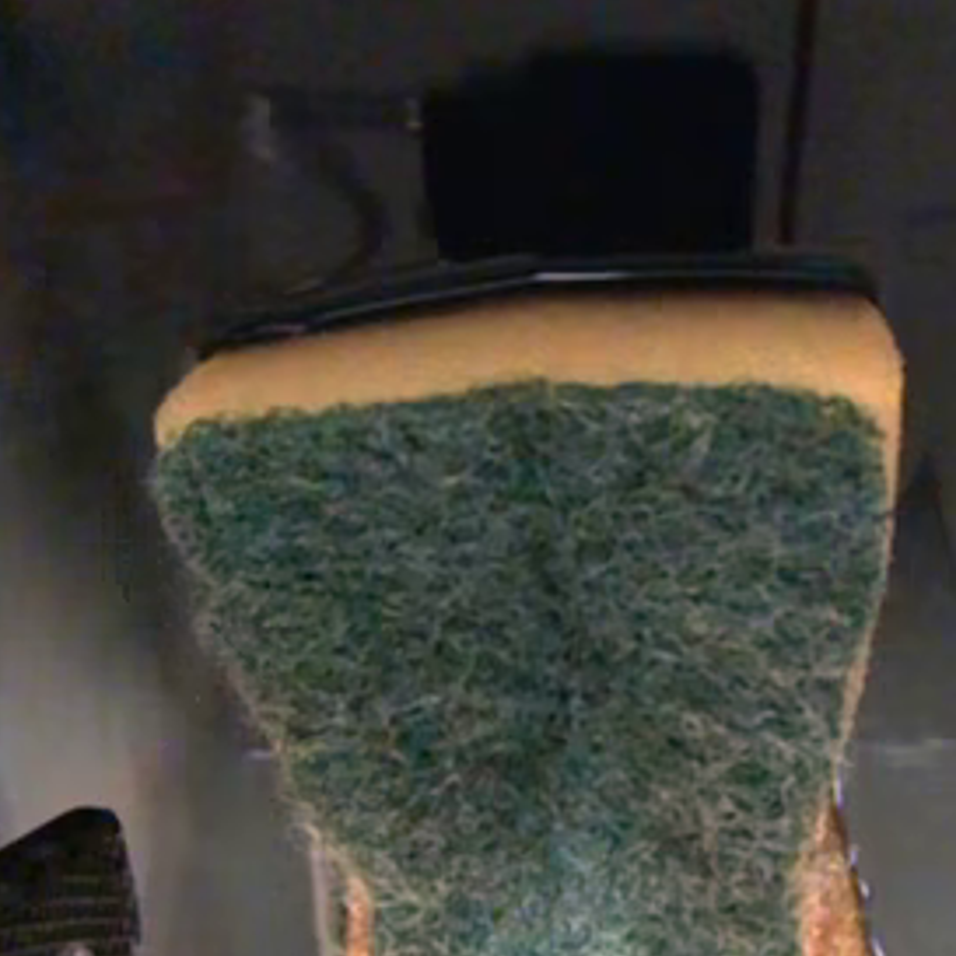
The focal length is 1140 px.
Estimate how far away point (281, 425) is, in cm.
7.3
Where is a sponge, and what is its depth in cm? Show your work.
Position in the image: (523, 506)
Edge pixels: (246, 698), (852, 698)
Apparent span = 852 - 246 = 606 px
Real span ≈ 4.2 cm
Distance = focal length · real span / apparent span = 1140 · 4.2 / 606 = 7.9 cm
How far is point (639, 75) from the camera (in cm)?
9.5
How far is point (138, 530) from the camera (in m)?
0.104
